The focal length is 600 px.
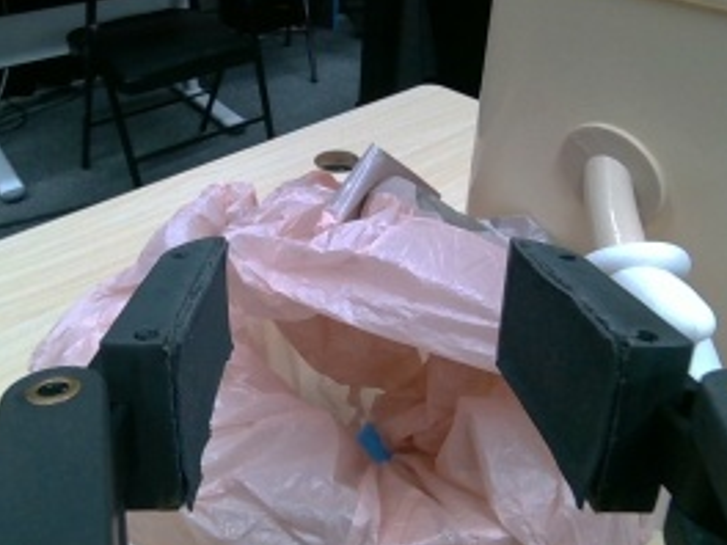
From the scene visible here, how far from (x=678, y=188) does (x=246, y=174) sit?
48.6cm

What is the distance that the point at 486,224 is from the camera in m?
0.238

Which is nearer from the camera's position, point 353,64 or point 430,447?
point 430,447

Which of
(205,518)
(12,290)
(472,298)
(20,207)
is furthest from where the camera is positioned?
(20,207)

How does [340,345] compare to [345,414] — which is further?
[345,414]

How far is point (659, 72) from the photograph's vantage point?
0.172 m

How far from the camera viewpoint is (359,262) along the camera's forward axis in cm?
17.1

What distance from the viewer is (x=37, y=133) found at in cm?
194.7

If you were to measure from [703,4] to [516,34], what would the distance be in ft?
0.197

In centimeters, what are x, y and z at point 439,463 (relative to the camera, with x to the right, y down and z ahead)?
(2.7, 6.9, 21.9)

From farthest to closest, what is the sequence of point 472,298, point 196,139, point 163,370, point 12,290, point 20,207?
point 196,139
point 20,207
point 12,290
point 472,298
point 163,370

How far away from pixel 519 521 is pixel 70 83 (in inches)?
96.66

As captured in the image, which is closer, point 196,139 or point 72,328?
point 72,328

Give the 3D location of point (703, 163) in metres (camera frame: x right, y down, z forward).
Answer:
(0.095, -0.031, 0.175)

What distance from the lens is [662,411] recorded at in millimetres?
74

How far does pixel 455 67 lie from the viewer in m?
1.731

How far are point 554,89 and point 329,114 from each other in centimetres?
200.6

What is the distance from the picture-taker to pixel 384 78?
1.803m

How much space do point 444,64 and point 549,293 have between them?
1.790 m

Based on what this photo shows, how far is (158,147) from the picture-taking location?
1.884 m

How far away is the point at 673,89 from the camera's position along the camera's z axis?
171mm

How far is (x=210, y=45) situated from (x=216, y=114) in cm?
54.6

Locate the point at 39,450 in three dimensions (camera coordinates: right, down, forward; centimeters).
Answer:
(-3.4, 1.8, 6.0)
